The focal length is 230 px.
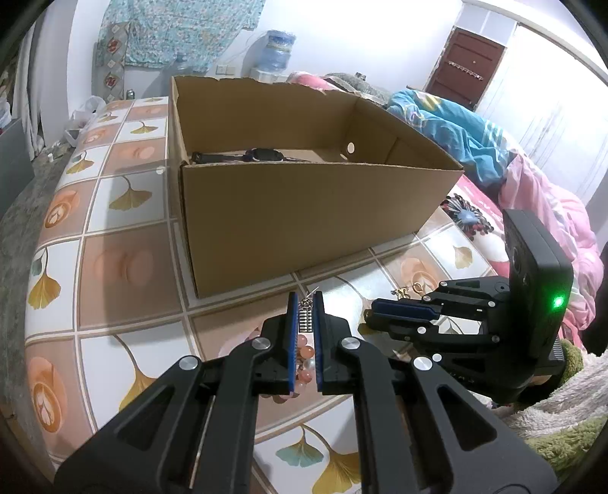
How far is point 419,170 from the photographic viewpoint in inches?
6.35

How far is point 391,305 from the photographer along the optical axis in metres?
0.179

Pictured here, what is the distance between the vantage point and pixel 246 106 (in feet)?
0.855

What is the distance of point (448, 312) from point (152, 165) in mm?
363

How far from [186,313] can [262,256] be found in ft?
0.235

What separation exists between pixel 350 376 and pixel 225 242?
9.4 cm

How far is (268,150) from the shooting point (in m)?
0.301

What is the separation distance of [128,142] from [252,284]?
12.09 inches

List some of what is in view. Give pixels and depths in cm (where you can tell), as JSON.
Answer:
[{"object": "small silver ornament", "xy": [306, 317]}, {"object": "pink bead bracelet", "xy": [306, 351]}, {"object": "cardboard box", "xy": [304, 212], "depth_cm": 13.8}, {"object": "dark watch", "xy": [262, 155], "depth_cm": 28.9}]

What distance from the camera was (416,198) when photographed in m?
0.206

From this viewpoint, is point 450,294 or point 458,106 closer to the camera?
point 450,294

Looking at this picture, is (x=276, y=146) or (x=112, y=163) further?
(x=276, y=146)

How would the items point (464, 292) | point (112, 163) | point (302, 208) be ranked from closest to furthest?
point (302, 208) < point (464, 292) < point (112, 163)

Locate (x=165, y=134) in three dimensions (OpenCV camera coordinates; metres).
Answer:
(-0.225, -0.174, 0.298)

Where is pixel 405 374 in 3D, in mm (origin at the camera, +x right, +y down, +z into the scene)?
(35, 46, 67)

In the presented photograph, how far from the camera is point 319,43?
152.3cm

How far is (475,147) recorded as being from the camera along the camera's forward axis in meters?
0.571

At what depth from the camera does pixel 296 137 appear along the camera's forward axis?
0.340m
